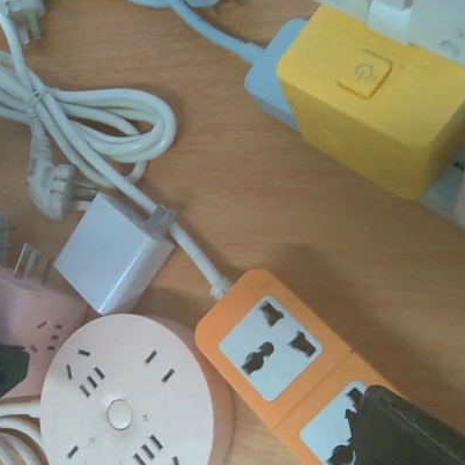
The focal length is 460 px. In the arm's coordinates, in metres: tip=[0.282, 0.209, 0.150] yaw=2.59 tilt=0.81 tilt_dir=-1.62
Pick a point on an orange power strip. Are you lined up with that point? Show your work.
Orange power strip: at (297, 374)
Spot straight below the gripper: (287, 384)
Error right in the image ≈ 0.005 m
Error up in the image ≈ 0.004 m
Image right, in the arm's axes = (cos(yaw), sin(yaw)) = (cos(2.59), sin(2.59)) = (-0.852, 0.524)
Image up, in the arm's axes = (-sin(yaw), cos(yaw)) = (-0.524, -0.852)
Move = error right × image right + error up × image up = 0.005 × (-0.852, 0.524) + 0.004 × (-0.524, -0.852) = (-0.006, -0.001) m
Goal = tip + move = (0.282, 0.209) + (-0.006, -0.001) = (0.276, 0.208) m
Distance to move = √((-0.006)² + (-0.001)²) = 0.006 m
Lined up (within 0.02 m)? 0.006 < 0.02, so yes
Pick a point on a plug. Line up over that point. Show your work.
Plug: at (115, 252)
Spot straight below the gripper: (287, 384)
Error right in the image ≈ -0.086 m
Error up in the image ≈ 0.064 m
Image right, in the arm's axes = (cos(yaw), sin(yaw)) = (cos(2.59), sin(2.59)) = (-0.852, 0.524)
Image up, in the arm's axes = (-sin(yaw), cos(yaw)) = (-0.524, -0.852)
Move = error right × image right + error up × image up = -0.086 × (-0.852, 0.524) + 0.064 × (-0.524, -0.852) = (0.040, -0.100) m
Goal = tip + move = (0.282, 0.209) + (0.040, -0.100) = (0.322, 0.109) m
Distance to move = √(0.040² + (-0.100)²) = 0.108 m
Lined up before the move (within 0.02 m)? 0.108 ≥ 0.02, so no
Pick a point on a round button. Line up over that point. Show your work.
Round button: at (119, 411)
Spot straight below the gripper: (287, 384)
Error right in the image ≈ -0.084 m
Error up in the image ≈ -0.015 m
Image right, in the arm's axes = (cos(yaw), sin(yaw)) = (cos(2.59), sin(2.59)) = (-0.852, 0.524)
Image up, in the arm's axes = (-sin(yaw), cos(yaw)) = (-0.524, -0.852)
Move = error right × image right + error up × image up = -0.084 × (-0.852, 0.524) + (-0.015) × (-0.524, -0.852) = (0.079, -0.031) m
Goal = tip + move = (0.282, 0.209) + (0.079, -0.031) = (0.361, 0.178) m
Distance to move = √(0.079² + (-0.031)²) = 0.085 m
Lined up before the move (within 0.02 m)? 0.085 ≥ 0.02, so no
